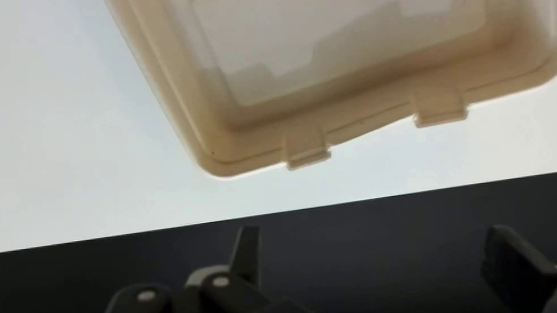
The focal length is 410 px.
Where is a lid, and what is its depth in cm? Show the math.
Pixel: (334, 42)
Edges: (150, 87), (535, 87)
Size in the image = 535 − 150 = 385 px
Real size ≈ 21.9 cm
Depth = focal length × real size / size in the image = 410 × 21.9 / 385 = 23.3 cm
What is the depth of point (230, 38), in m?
0.26
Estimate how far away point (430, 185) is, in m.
0.32
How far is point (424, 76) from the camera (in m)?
0.26
